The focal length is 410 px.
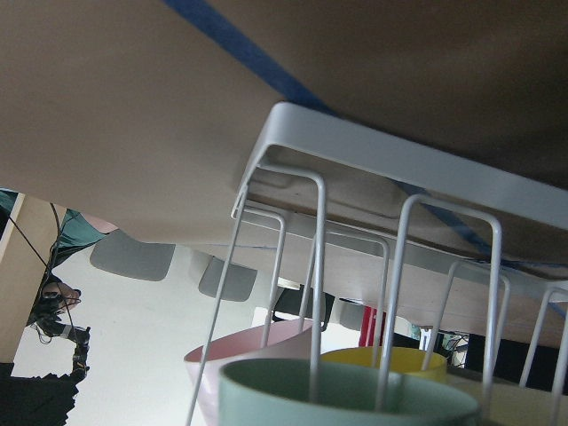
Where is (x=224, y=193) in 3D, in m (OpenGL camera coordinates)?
(-0.036, 0.013, -0.253)

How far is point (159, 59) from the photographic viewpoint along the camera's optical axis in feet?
0.406

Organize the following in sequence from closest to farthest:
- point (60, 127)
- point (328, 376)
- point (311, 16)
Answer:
point (311, 16) → point (328, 376) → point (60, 127)

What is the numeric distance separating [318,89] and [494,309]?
11.5cm

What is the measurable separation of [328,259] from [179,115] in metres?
0.275

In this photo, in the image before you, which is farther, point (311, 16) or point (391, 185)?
point (391, 185)

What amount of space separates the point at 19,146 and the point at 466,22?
0.260 m

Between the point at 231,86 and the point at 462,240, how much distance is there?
17.1 cm

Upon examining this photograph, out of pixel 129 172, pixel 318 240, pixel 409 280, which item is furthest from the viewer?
pixel 409 280

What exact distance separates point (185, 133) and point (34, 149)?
0.135 m

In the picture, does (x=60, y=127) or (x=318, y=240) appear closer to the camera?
(x=318, y=240)

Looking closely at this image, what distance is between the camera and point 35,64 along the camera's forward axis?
143 millimetres

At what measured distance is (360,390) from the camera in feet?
0.554

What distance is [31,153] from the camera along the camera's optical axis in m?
0.259

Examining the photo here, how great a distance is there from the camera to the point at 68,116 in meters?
0.185

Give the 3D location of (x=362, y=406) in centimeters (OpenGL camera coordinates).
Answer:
(3.2, -7.7, -16.8)

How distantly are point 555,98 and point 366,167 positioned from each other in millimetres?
53

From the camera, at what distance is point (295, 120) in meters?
0.129

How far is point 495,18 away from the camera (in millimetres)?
82

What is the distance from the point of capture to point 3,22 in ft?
0.399

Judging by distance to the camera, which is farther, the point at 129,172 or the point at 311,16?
the point at 129,172

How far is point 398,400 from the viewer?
158mm

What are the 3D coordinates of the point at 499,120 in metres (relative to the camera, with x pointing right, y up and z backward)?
(0.060, 0.027, -0.116)
